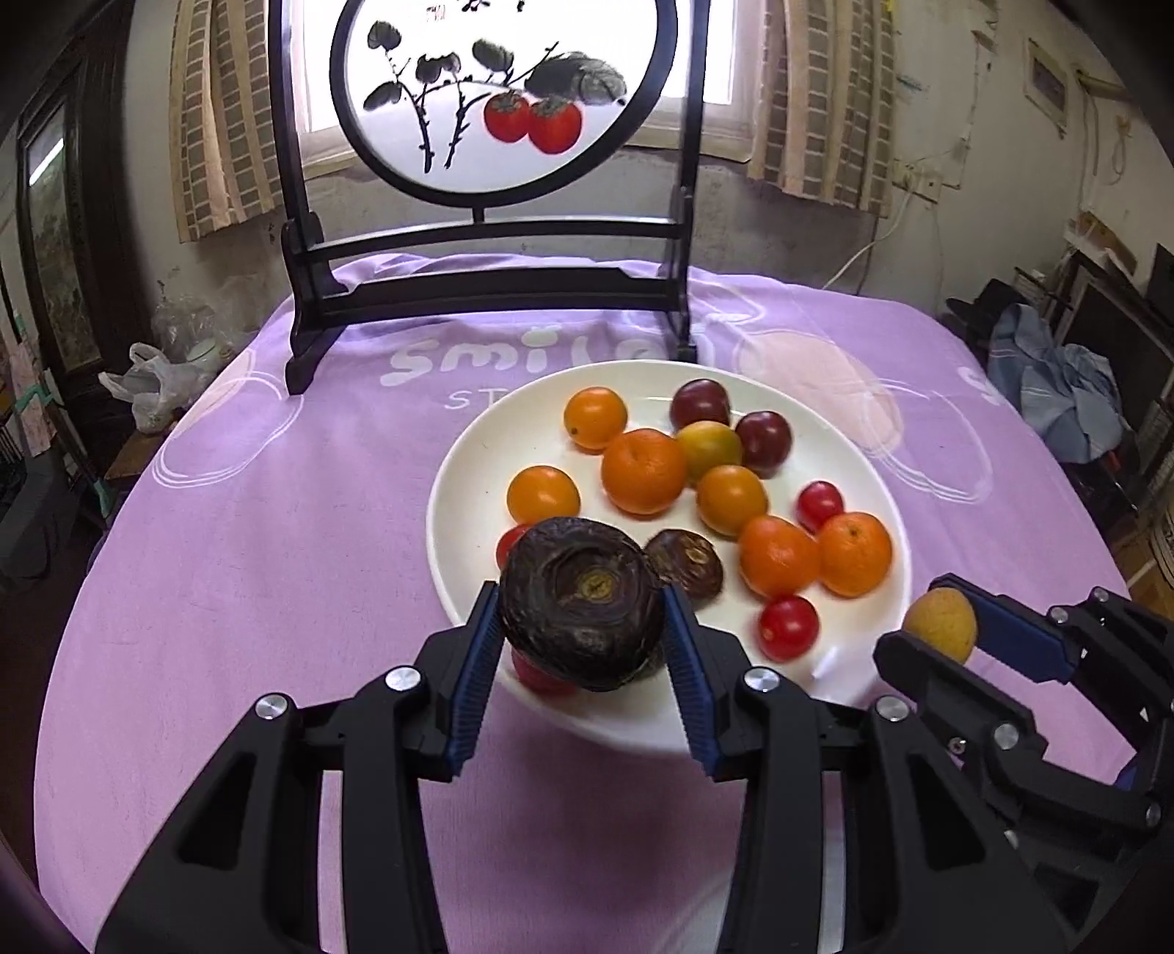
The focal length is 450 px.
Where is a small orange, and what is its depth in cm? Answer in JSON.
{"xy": [642, 472], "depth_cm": 22.5}
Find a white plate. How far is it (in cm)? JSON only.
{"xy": [519, 432], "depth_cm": 27.4}
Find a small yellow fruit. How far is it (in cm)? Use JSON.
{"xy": [939, 617], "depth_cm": 8.9}
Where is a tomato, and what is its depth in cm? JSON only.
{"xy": [789, 624], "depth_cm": 17.1}
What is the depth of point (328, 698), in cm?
16.9
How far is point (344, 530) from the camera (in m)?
0.23
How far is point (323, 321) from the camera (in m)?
0.37
